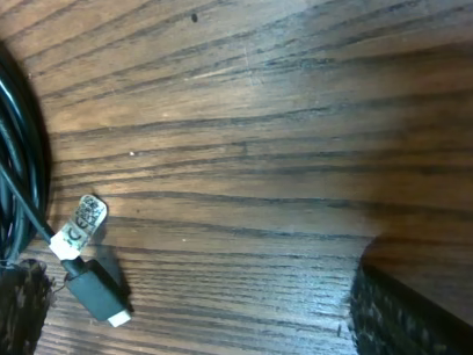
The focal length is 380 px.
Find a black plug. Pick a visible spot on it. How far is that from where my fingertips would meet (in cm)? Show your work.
Where the fingertips would meet: at (204, 282), depth ~ 9.5 cm
Black plug: at (91, 284), depth ~ 12.6 cm
Forward = object depth - fingertip depth = 12.6 - 9.5 = 3.1 cm
Right of the fingertips ~ -3.8 cm
Down from the fingertips ~ 1.2 cm
Straight-line distance = sqrt(forward**2 + right**2 + down**2) = sqrt(3.1**2 + (-3.8)**2 + 1.2**2) = 5.0 cm
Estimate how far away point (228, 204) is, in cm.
10.8
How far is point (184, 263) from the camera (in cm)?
12.0
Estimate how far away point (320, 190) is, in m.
0.096
